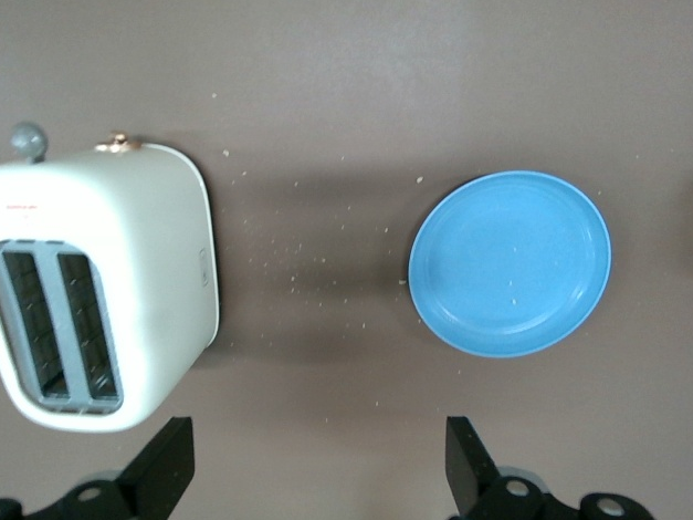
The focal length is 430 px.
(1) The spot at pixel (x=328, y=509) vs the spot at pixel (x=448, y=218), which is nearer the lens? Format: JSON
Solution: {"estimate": "spot at pixel (x=448, y=218)"}
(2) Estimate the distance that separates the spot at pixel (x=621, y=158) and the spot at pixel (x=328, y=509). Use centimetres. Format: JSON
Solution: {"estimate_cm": 55.5}
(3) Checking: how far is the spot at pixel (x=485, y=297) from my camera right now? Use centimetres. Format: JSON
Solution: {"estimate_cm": 45.8}
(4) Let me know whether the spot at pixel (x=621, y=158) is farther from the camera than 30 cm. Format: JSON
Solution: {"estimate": true}
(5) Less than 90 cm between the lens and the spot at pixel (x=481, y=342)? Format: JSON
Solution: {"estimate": true}
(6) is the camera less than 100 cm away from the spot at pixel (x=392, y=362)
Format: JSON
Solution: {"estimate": true}
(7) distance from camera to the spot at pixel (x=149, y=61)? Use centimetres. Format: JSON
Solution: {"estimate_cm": 40.8}
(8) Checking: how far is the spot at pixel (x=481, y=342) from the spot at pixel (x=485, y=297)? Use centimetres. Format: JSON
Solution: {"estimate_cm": 5.1}
